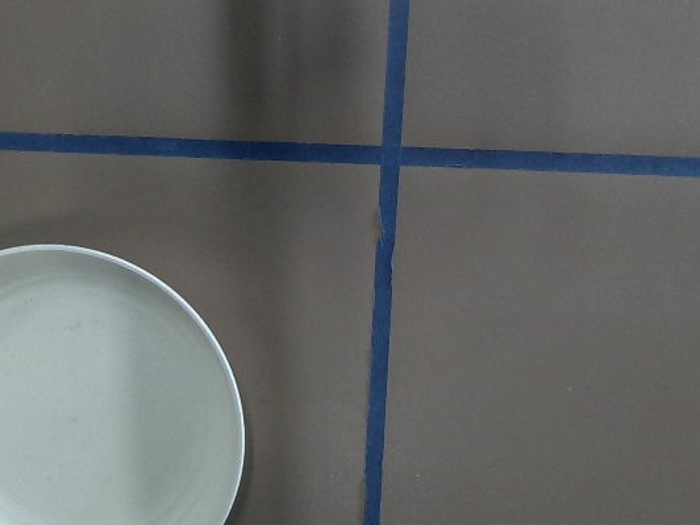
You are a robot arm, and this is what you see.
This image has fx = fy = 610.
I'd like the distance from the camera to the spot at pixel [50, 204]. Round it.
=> 34 cm
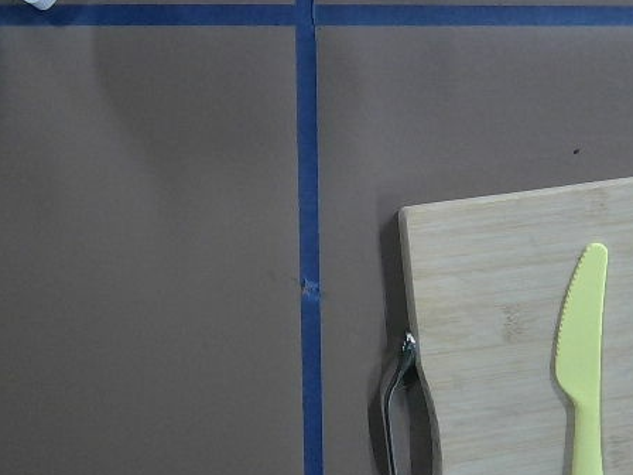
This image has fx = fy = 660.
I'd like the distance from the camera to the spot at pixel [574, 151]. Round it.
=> 33 cm
